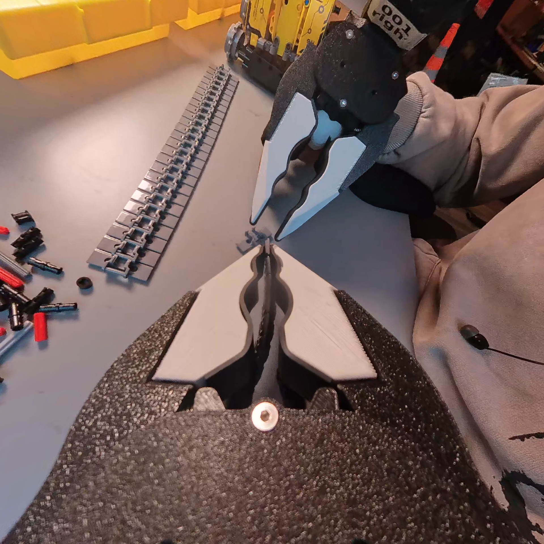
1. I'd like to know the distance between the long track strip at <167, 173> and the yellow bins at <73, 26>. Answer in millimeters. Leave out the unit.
125
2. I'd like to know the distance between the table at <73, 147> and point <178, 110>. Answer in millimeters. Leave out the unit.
111
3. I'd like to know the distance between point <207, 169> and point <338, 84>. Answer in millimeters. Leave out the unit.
131
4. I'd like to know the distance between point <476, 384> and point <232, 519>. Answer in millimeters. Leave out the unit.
231
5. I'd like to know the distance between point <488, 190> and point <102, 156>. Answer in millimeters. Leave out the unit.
435
